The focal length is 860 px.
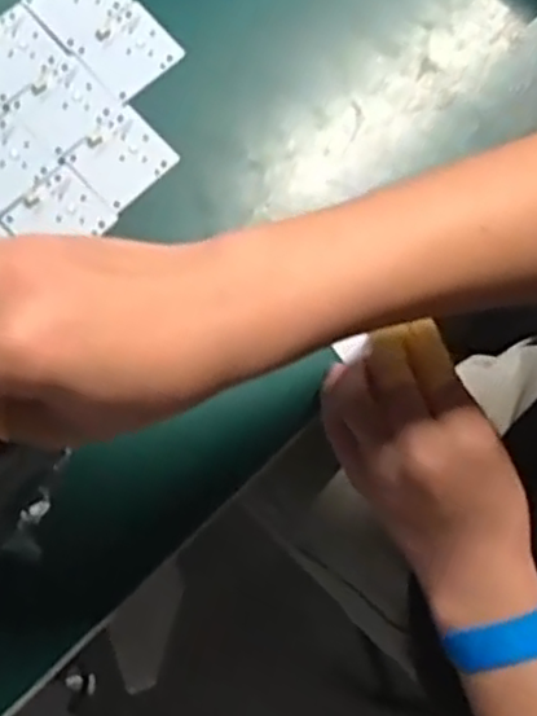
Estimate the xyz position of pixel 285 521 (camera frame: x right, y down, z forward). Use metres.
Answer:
(0.010, 0.104, 0.565)

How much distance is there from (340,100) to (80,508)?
0.258 meters

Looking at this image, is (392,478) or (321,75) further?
(321,75)

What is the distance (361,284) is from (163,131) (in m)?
0.206

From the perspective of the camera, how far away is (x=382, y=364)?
406mm

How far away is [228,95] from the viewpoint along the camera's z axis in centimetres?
46.7

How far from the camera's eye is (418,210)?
31.9 cm

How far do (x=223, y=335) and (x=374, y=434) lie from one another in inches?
5.52

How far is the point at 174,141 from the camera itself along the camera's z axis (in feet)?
1.517

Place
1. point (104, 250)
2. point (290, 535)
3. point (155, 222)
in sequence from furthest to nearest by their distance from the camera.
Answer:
point (290, 535), point (155, 222), point (104, 250)

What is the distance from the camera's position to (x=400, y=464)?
15.93 inches

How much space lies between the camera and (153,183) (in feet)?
1.506

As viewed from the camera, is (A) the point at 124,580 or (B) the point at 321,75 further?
(B) the point at 321,75

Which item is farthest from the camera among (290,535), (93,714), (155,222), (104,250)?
(93,714)

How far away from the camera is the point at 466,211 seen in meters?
0.319

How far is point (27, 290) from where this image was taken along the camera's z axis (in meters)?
0.263

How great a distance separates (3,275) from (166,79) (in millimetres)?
242

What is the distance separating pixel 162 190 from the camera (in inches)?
18.07

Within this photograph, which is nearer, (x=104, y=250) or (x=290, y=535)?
(x=104, y=250)

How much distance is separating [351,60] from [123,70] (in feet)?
0.417

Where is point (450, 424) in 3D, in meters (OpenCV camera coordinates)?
(0.081, 0.029, 0.395)

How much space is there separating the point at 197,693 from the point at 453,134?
810mm

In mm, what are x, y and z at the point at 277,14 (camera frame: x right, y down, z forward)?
(5, -193, 477)
